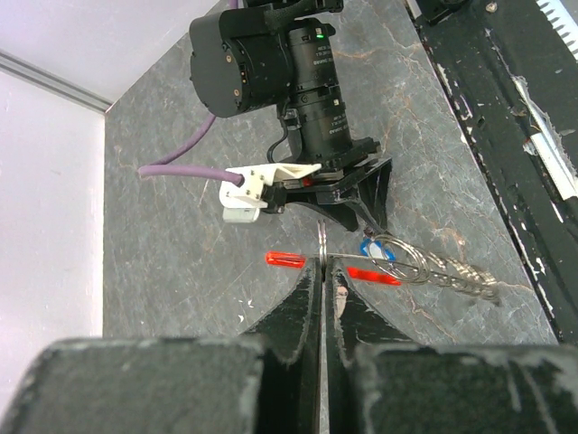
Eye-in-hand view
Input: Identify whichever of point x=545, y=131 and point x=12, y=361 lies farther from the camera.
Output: point x=12, y=361
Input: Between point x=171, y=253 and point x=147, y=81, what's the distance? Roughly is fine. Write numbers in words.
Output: seventeen inches
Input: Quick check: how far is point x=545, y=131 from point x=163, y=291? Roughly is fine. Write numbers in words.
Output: twenty-three inches
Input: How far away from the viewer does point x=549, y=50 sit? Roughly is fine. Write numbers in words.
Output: fourteen inches
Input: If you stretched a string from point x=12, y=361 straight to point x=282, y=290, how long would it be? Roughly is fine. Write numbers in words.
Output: nineteen inches
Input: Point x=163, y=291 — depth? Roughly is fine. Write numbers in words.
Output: twenty-six inches
